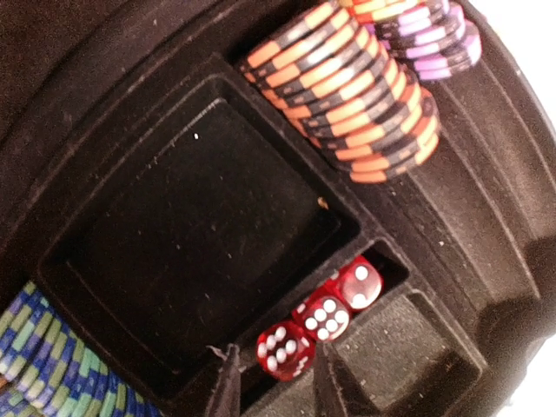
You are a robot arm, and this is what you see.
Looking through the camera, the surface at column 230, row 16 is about 72 mm away.
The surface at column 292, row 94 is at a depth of 78 mm.
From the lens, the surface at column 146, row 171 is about 101 mm away.
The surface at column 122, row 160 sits 85 mm from the camera.
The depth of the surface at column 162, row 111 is 84 mm.
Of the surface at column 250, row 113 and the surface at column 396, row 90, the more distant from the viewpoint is the surface at column 250, row 113.
